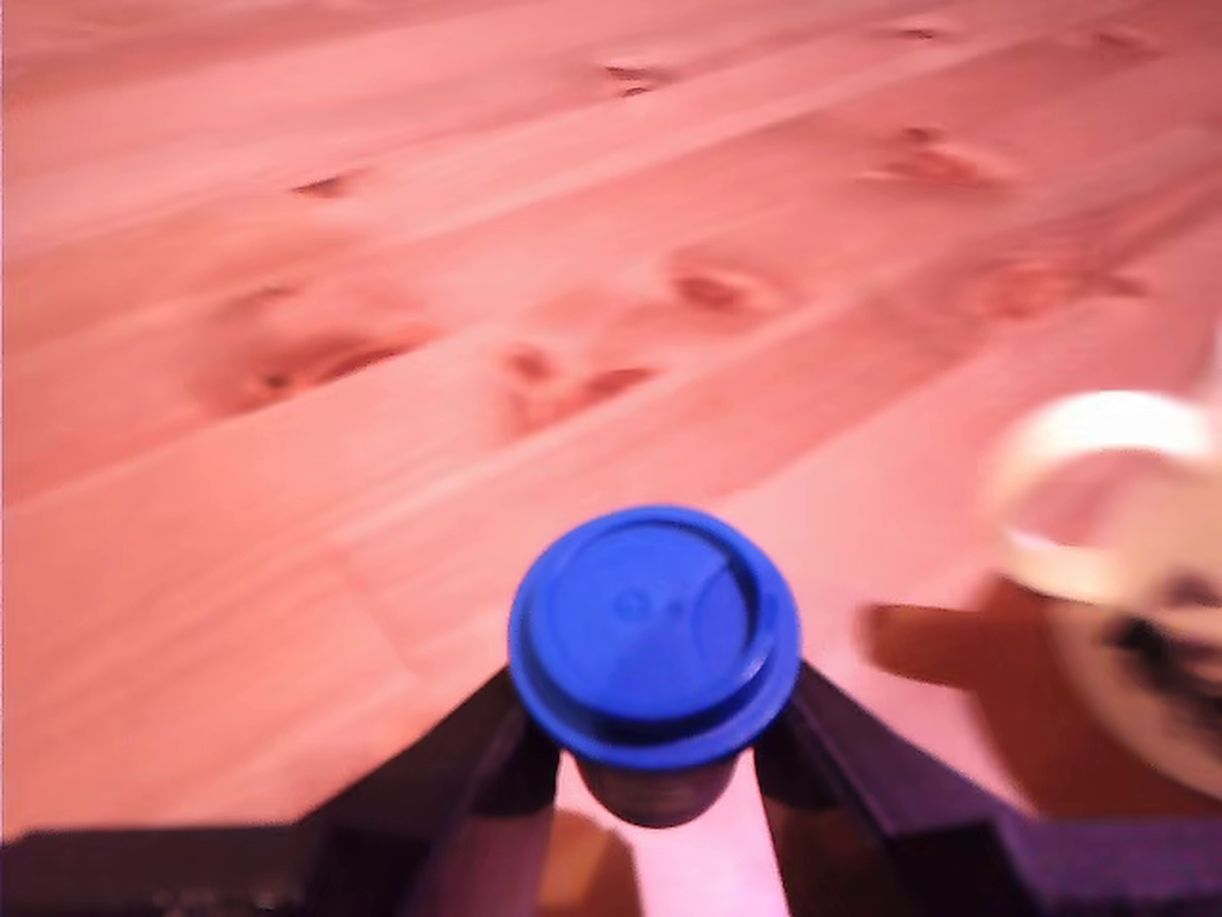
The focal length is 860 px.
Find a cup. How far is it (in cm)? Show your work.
Pixel: (655, 635)
Opposite edges: (551, 546), (748, 744)
Size in the image = sqrt((748 - 551)^2 + (744 - 546)^2) = 279 px
Actual size: about 3.4 cm
Depth = focal length * actual size / size in the image = 860 * 3.4 / 279 = 10.5 cm
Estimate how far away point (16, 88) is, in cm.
32.0
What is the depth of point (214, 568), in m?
0.196
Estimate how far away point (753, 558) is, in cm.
10.9
